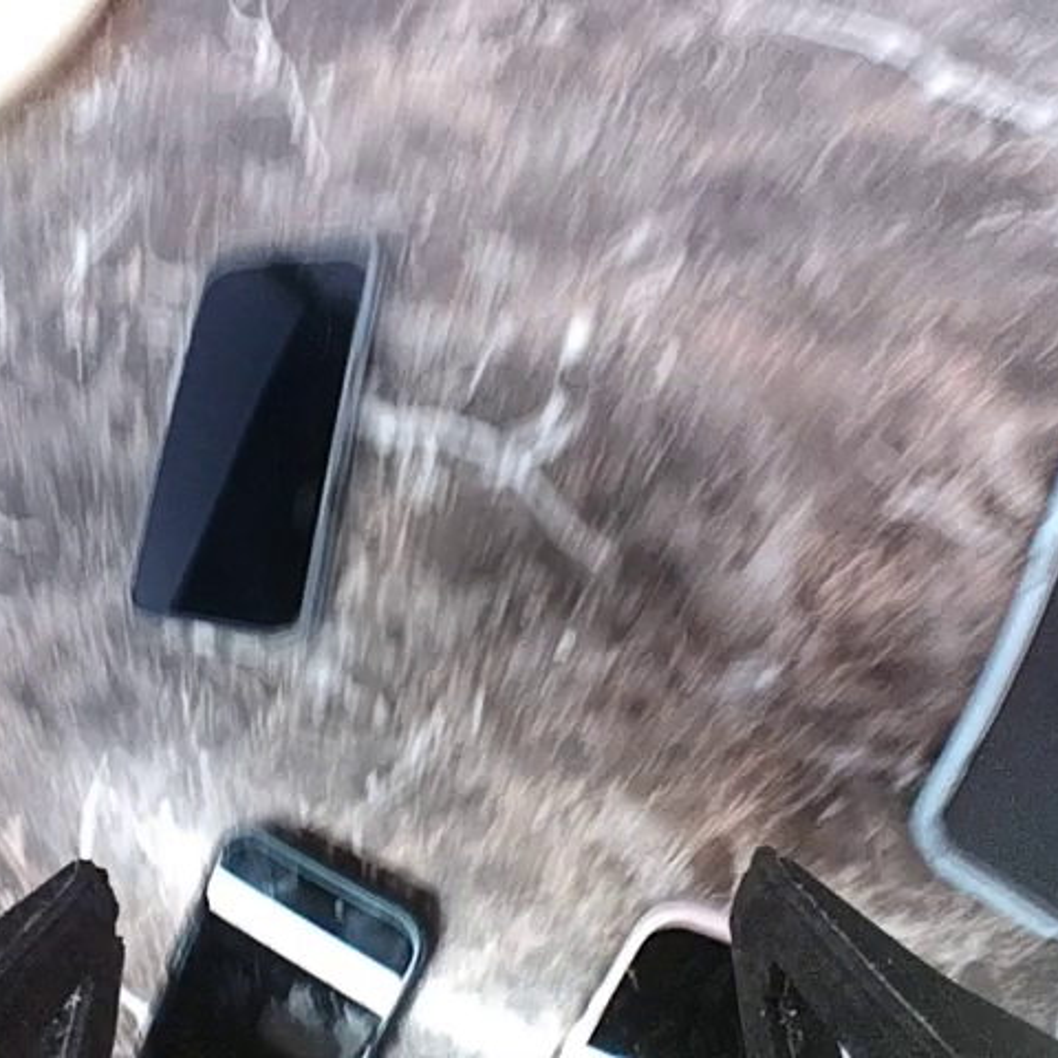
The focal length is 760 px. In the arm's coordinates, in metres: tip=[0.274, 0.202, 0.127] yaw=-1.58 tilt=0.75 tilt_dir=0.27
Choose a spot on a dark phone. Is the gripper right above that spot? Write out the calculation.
Dark phone: pixel (298, 964)
Where the gripper would land: (537, 816)
Error right in the image ≈ -0.072 m
Error up in the image ≈ -0.049 m
Image right, in the arm's axes = (cos(yaw), sin(yaw)) = (cos(-1.58), sin(-1.58)) = (-0.009, -1.000)
Image up, in the arm's axes = (-sin(yaw), cos(yaw)) = (1.000, -0.009)
Move = error right × image right + error up × image up = -0.072 × (-0.009, -1.000) + (-0.049) × (1.000, -0.009) = (-0.048, 0.072) m
Goal = tip + move = (0.274, 0.202) + (-0.048, 0.072) = (0.226, 0.274) m
Distance to move = √((-0.048)² + 0.072²) = 0.087 m
Lined up (within 0.02 m)? 0.087 ≥ 0.02, so no
